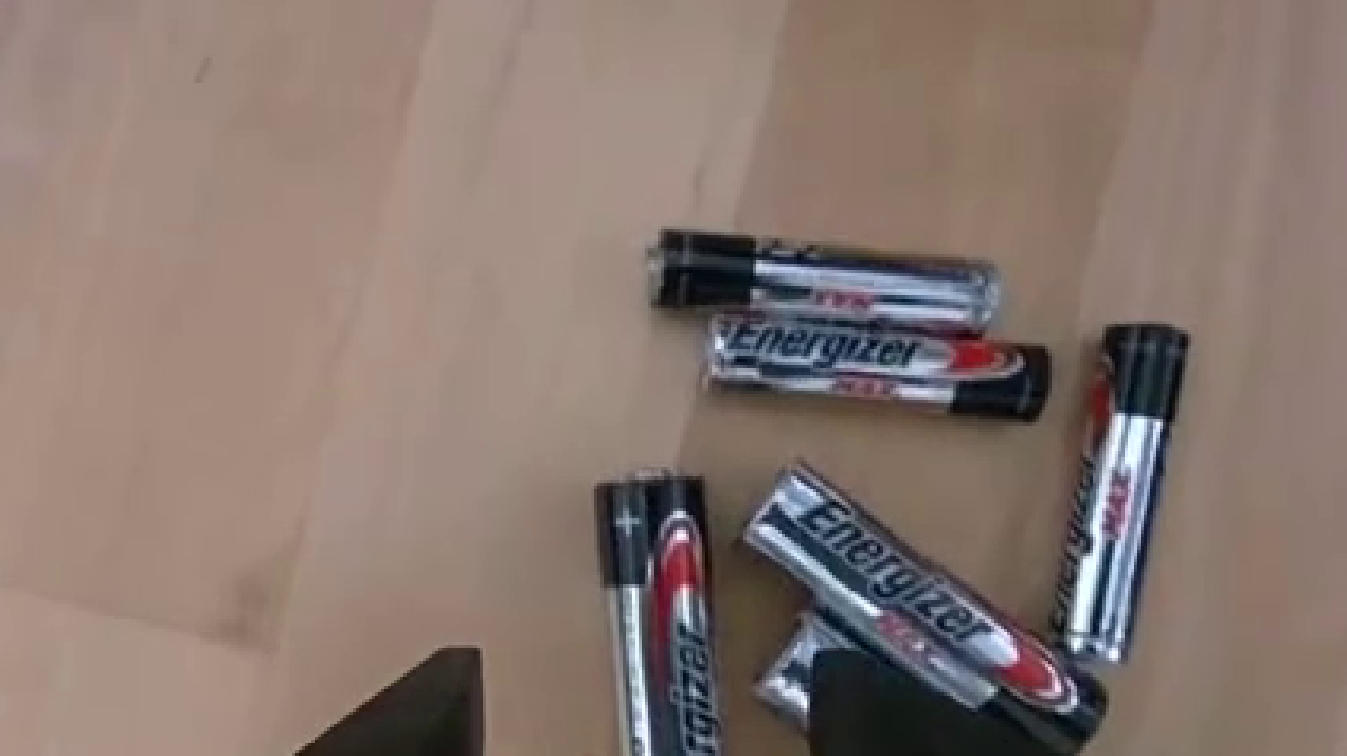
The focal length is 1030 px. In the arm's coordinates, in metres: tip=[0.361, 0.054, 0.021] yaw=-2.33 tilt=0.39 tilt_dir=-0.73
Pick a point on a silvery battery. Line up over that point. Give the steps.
Silvery battery: pixel (891, 595)
Where the gripper would land: (664, 677)
Offset right in the image ≈ 0.027 m
Offset up in the image ≈ 0.009 m
Image right, in the arm's axes = (cos(yaw), sin(yaw)) = (cos(-2.33), sin(-2.33)) = (-0.688, -0.725)
Image up, in the arm's axes = (-sin(yaw), cos(yaw)) = (0.725, -0.688)
Move = offset right × image right + offset up × image up = 0.027 × (-0.688, -0.725) + 0.009 × (0.725, -0.688) = (-0.012, -0.026) m
New position = tip + move = (0.361, 0.054) + (-0.012, -0.026) = (0.349, 0.028) m
Distance to move = √((-0.012)² + (-0.026)²) = 0.029 m
Lined up before the move (within 0.02 m)? 0.029 ≥ 0.02, so no
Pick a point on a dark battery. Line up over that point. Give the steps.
Dark battery: pixel (713, 268)
Where the gripper would land: (664, 677)
Offset right in the image ≈ 0.006 m
Offset up in the image ≈ 0.050 m
Image right, in the arm's axes = (cos(yaw), sin(yaw)) = (cos(-2.33), sin(-2.33)) = (-0.688, -0.725)
Image up, in the arm's axes = (-sin(yaw), cos(yaw)) = (0.725, -0.688)
Move = offset right × image right + offset up × image up = 0.006 × (-0.688, -0.725) + 0.050 × (0.725, -0.688) = (0.032, -0.039) m
New position = tip + move = (0.361, 0.054) + (0.032, -0.039) = (0.393, 0.015) m
Distance to move = √(0.032² + (-0.039)²) = 0.050 m
Lined up before the move (within 0.02 m)? 0.050 ≥ 0.02, so no
